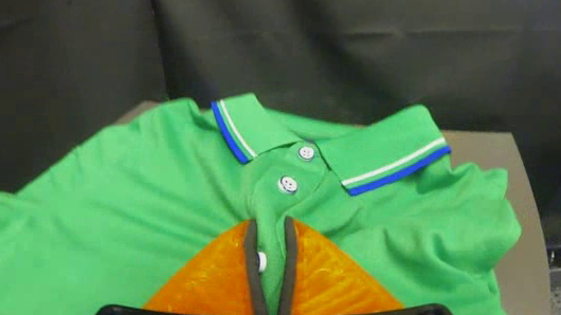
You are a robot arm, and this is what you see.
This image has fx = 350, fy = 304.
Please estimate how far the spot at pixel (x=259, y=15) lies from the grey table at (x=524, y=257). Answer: 29.8 inches
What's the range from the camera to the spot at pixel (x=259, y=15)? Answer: 29.0 inches
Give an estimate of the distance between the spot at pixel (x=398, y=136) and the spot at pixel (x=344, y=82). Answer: 25.2 inches
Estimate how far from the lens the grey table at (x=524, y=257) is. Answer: 6.3 inches
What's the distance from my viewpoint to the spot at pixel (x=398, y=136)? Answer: 9.0 inches
